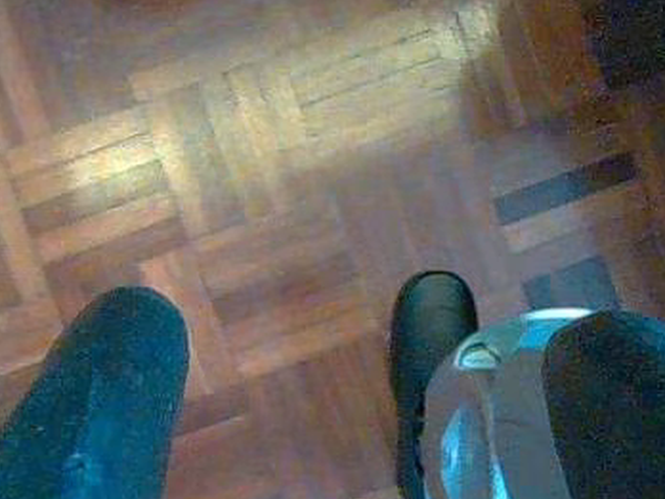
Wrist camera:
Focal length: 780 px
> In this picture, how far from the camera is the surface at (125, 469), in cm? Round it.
Around 7 cm.
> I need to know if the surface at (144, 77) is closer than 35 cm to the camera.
No
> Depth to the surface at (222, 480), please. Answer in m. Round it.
The depth is 0.64 m.
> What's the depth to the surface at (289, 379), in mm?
I'd say 640 mm.
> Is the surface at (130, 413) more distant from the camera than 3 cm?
Yes
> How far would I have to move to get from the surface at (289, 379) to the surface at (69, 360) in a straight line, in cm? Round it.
Around 57 cm.
